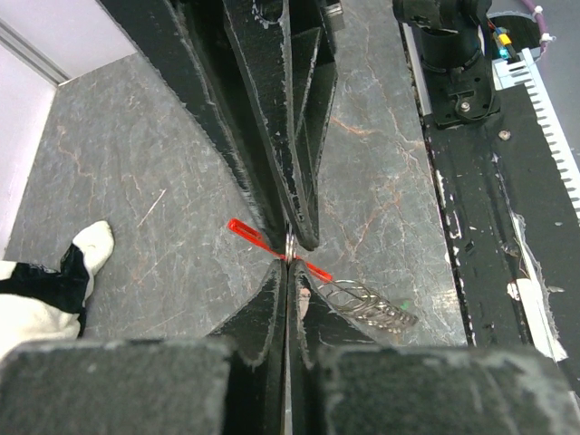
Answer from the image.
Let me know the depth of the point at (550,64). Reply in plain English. 16.9 inches from the camera.
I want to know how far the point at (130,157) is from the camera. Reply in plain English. Looks like 25.5 inches.
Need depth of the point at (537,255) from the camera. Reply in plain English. It's roughly 14.1 inches from the lens.
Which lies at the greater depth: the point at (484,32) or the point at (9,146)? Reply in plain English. The point at (9,146), it's more distant.
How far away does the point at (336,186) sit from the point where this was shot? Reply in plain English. Somewhere near 18.7 inches.
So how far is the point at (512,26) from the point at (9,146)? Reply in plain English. ~33.9 inches
